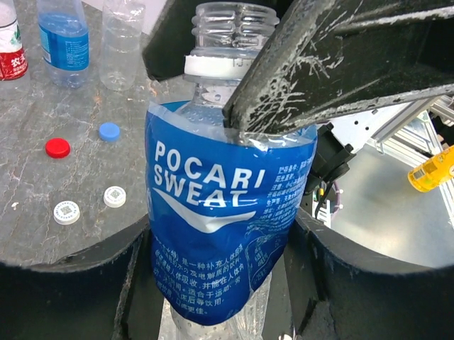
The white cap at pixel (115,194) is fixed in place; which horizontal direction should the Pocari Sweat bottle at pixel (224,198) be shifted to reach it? Left.
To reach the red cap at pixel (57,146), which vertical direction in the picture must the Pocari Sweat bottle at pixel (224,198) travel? Up.
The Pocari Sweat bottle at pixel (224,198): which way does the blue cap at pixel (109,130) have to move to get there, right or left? Right.
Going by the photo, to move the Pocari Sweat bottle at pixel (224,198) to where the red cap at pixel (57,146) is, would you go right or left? Left.
